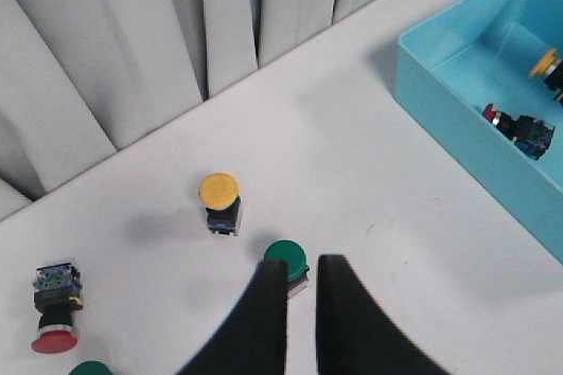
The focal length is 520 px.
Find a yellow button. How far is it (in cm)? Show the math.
Pixel: (217, 192)
Opposite edges: (204, 204), (232, 176)
Apparent size = √((232 − 204)² + (204 − 176)²) = 40 px
Physical size ≈ 3.7 cm
Distance = focal length × physical size ÷ apparent size = 520 × 3.7 ÷ 40 = 48.1 cm
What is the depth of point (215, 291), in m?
0.53
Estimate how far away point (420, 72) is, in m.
0.55
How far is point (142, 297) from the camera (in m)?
0.52
